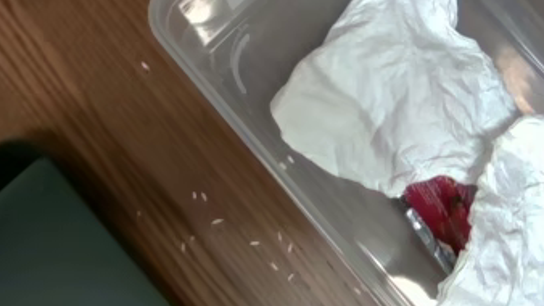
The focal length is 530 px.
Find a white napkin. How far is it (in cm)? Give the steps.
Location: (395, 110)
Edges: (340, 19), (490, 144)
Apparent size = sqrt((490 - 340)^2 + (144 - 19)^2) = 195 px
Actual size: about 11.5 cm
Depth = focal length * actual size / apparent size = 530 * 11.5 / 195 = 31.3 cm
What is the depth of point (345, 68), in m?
0.308
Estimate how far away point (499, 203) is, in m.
0.291
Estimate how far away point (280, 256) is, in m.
0.347
